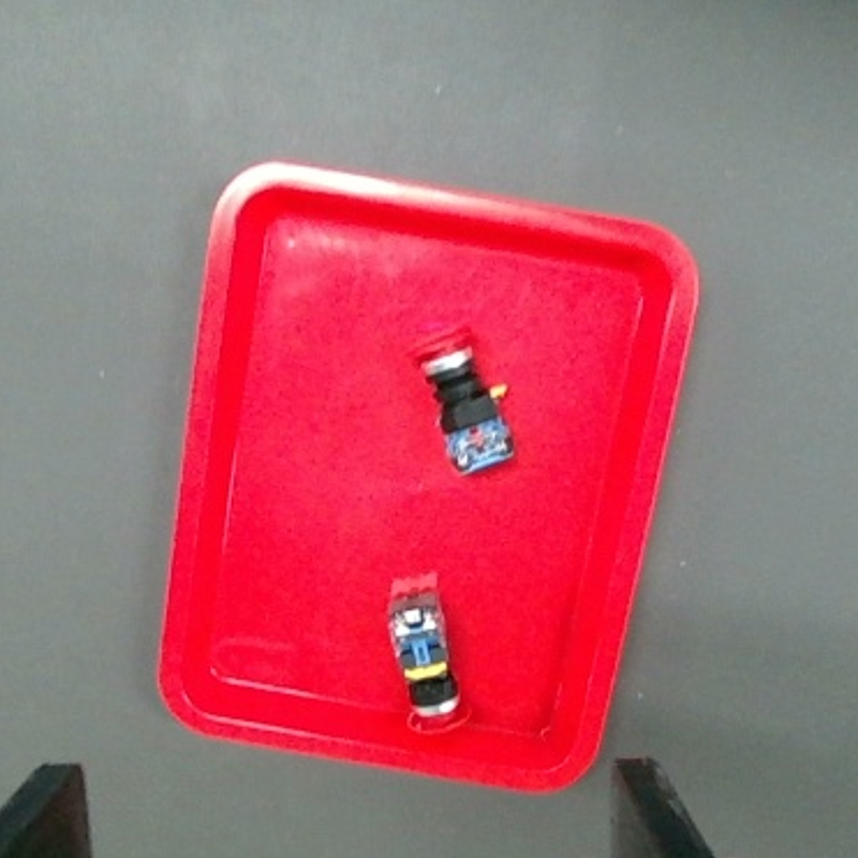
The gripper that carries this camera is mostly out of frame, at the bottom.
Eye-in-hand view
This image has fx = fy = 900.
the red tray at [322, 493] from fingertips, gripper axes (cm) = left: 4, up: 2, forward: 37
